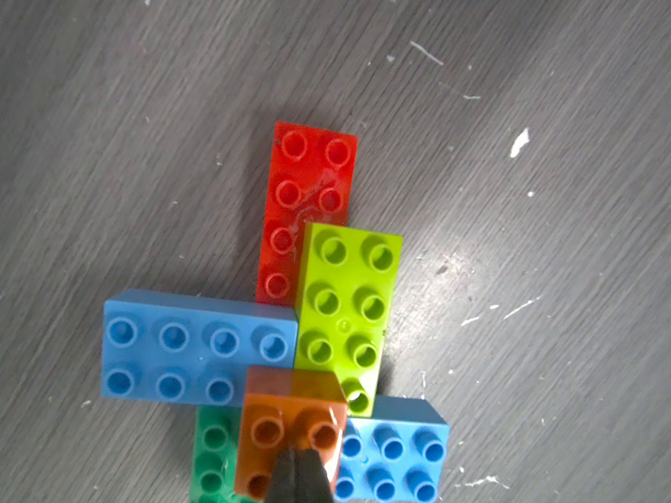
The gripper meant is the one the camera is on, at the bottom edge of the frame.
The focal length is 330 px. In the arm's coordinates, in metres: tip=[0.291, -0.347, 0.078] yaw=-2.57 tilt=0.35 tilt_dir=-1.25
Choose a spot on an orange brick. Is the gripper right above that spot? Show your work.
Orange brick: pixel (289, 397)
Where the gripper would land: (279, 380)
Offset right in the image: about 0.000 m
Offset up in the image: about 0.020 m (measured in the arm's xy plane; from this camera angle, the point appears below the landing spot)
Image right, in the arm's axes = (cos(yaw), sin(yaw)) = (cos(-2.57), sin(-2.57)) = (-0.841, -0.541)
Image up, in the arm's axes = (-sin(yaw), cos(yaw)) = (0.541, -0.841)
Move = offset right * image right + offset up * image up = 0.000 * (-0.841, -0.541) + 0.020 * (0.541, -0.841) = (0.011, -0.017) m
Goal = tip + move = (0.291, -0.347) + (0.011, -0.017) = (0.302, -0.364) m
Distance to move = sqrt(0.011^2 + (-0.017)^2) = 0.02025 m
Lined up (within 0.02 m)? 0.02025 >= 0.02, so no
